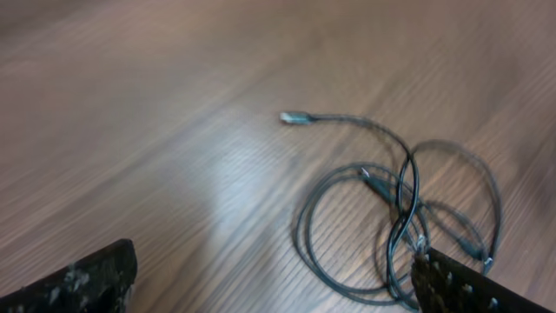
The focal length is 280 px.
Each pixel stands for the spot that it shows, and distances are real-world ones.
The estimated distance from the spot at (121,256) to the spot at (415,163) is 31 cm.
In this photo, of the spot at (415,163) and the spot at (121,256), the more distant one is the spot at (415,163).
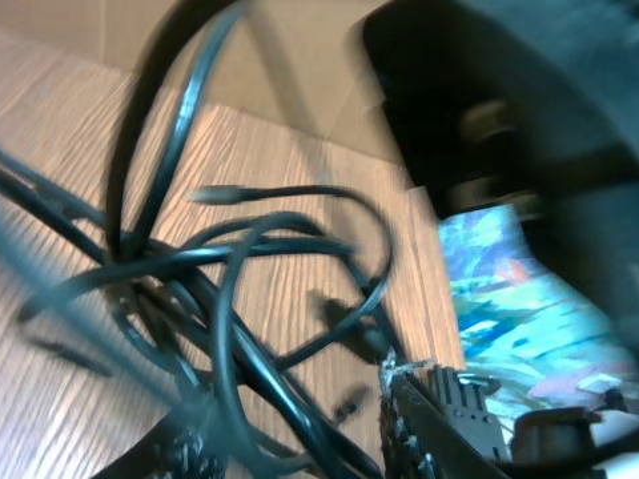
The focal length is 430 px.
The estimated distance from the spot at (135,173) to the spot at (324,133) is 33 cm.
